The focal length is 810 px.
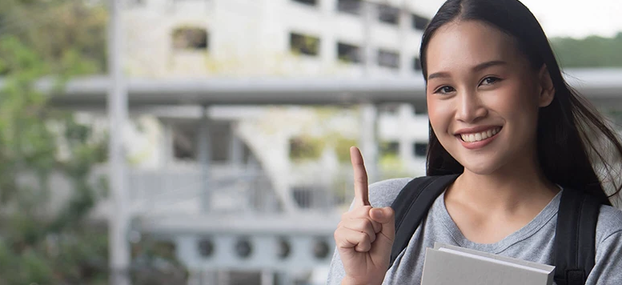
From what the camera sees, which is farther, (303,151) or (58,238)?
(303,151)

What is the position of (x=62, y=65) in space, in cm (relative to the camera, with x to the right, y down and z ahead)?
(-497, -155, 1631)

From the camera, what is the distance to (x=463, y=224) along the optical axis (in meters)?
1.10

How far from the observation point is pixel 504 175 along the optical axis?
1109mm

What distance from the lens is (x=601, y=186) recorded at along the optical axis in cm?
114

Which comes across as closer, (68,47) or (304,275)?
(68,47)

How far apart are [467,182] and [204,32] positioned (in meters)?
24.5

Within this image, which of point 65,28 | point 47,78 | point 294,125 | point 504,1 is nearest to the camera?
point 504,1

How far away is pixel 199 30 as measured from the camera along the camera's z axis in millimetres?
24909

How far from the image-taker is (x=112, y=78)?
15.2 meters

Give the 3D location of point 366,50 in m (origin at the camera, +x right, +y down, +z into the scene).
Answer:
(1.31, -2.18, 19.34)

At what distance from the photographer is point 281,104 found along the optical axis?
15.4 meters

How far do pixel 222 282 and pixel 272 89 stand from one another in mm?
11625

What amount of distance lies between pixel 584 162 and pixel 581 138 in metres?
0.04

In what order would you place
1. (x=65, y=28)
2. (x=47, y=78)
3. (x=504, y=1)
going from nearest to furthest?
1. (x=504, y=1)
2. (x=47, y=78)
3. (x=65, y=28)

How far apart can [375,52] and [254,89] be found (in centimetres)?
1429

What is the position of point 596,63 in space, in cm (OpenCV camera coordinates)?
(916, -253, 2600)

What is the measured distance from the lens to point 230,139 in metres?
24.7

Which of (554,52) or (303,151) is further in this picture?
(303,151)

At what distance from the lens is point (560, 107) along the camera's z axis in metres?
1.11

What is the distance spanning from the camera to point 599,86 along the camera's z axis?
1299 cm

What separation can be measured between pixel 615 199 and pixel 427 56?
0.38 m

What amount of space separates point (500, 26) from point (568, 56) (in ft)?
83.8
